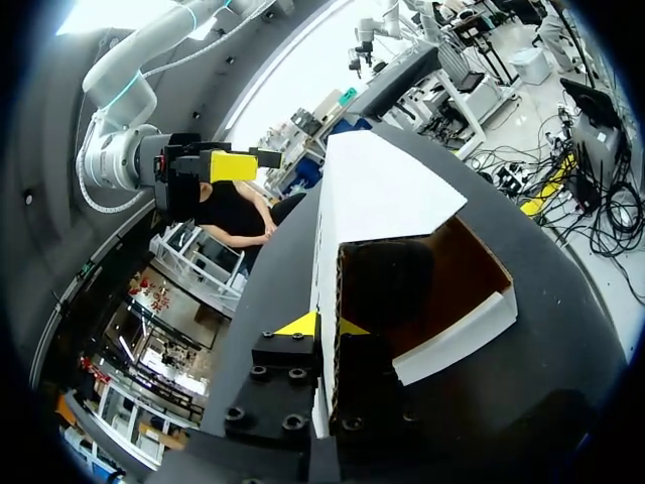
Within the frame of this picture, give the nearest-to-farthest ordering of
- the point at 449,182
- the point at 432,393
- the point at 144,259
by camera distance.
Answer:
the point at 432,393, the point at 449,182, the point at 144,259

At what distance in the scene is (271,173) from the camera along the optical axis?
4799 millimetres

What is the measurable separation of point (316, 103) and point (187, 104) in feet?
9.24

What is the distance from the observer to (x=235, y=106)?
3.79 meters

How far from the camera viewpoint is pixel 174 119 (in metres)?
3.06

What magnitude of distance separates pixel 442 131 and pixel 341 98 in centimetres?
308.6

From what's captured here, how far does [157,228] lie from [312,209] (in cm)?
452.3

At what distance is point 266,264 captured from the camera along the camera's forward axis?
1.987 feet

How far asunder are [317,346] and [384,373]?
3.2 cm

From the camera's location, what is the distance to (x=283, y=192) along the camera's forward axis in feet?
16.14

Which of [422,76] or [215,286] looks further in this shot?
[215,286]

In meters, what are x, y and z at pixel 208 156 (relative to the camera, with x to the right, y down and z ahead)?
(-0.100, -0.069, 0.155)

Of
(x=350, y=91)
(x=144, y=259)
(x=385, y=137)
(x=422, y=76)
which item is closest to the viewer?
(x=385, y=137)

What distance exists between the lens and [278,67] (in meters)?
3.48

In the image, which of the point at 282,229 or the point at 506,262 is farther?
the point at 282,229

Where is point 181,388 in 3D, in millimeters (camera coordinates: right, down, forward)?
(-3338, 3560, 3175)

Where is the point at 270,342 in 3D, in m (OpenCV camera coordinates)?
(-0.022, 0.043, 0.078)

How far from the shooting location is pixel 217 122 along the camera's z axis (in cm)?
398.2

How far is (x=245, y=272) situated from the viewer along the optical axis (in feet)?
10.53

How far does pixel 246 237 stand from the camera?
4.603 feet

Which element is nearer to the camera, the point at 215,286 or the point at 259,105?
the point at 215,286

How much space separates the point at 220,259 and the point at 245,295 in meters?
2.80

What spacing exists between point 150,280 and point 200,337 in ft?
6.61
